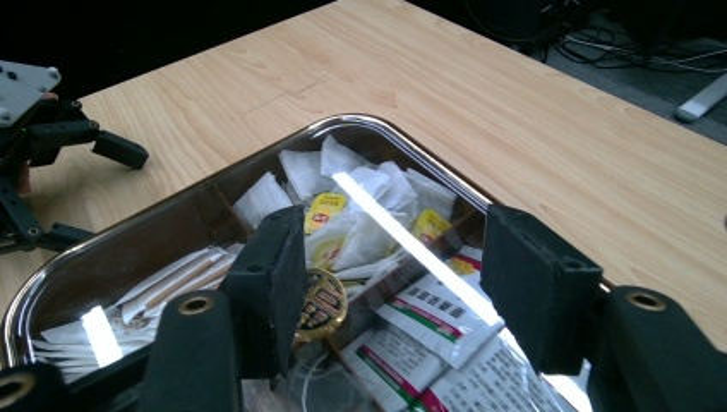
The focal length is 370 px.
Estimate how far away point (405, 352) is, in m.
0.19
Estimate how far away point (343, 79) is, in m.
0.42
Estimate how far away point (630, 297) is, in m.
0.07
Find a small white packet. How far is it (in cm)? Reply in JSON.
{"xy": [263, 199], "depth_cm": 25.4}
